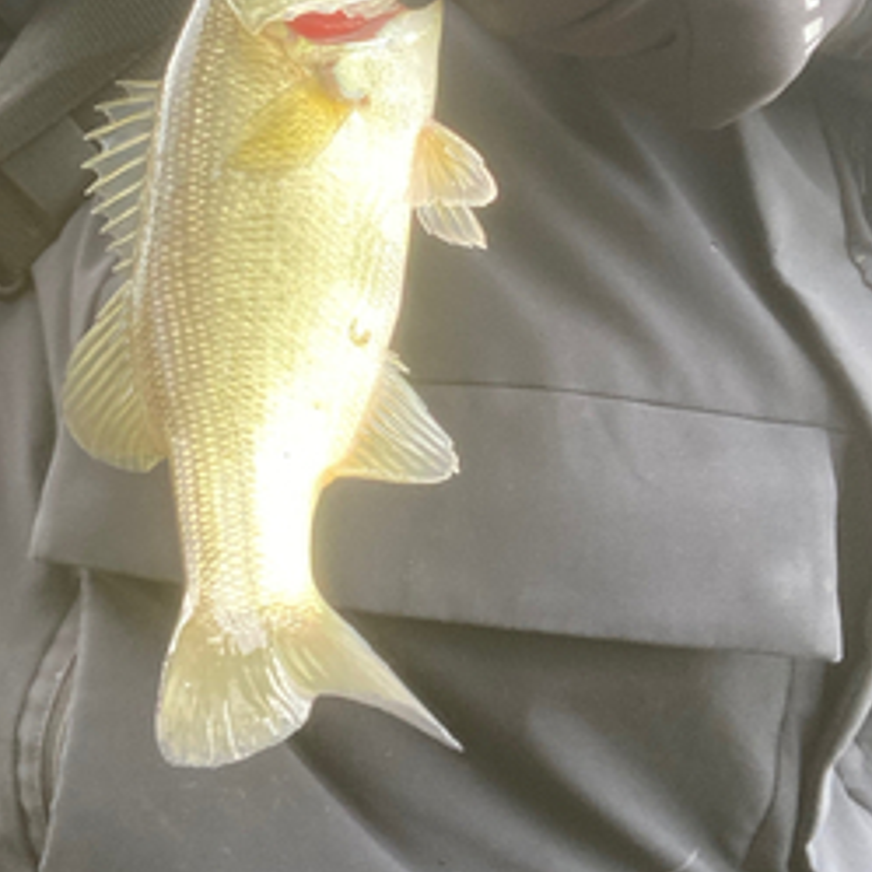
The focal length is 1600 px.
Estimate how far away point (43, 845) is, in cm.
42.1
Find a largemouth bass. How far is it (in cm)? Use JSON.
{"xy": [281, 274], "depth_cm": 41.4}
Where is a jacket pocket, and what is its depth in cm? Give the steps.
Location: (548, 527)
Edge pixels: (43, 513), (835, 534)
Apparent size = √((835 - 43)² + (534 - 513)²) = 792 px
True size ≈ 20.9 cm
Distance = focal length · true size / apparent size = 1600 · 20.9 / 792 = 42.2 cm
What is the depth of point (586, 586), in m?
0.416
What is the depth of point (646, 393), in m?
0.428
